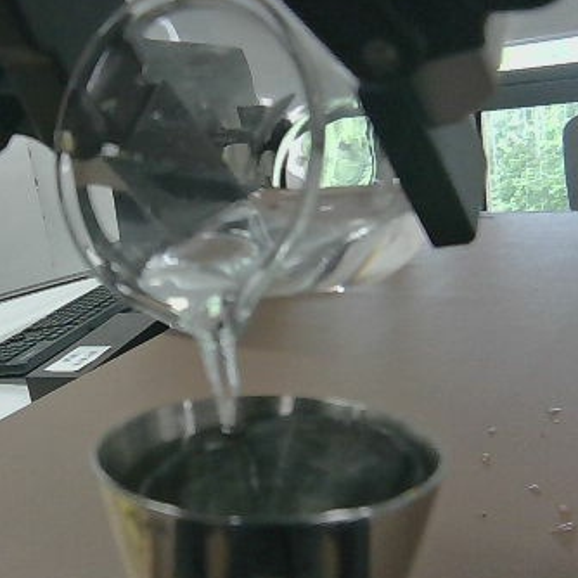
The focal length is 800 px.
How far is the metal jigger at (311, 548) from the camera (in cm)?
10.7
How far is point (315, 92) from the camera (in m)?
0.130
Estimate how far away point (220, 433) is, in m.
0.130
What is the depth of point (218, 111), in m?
0.136
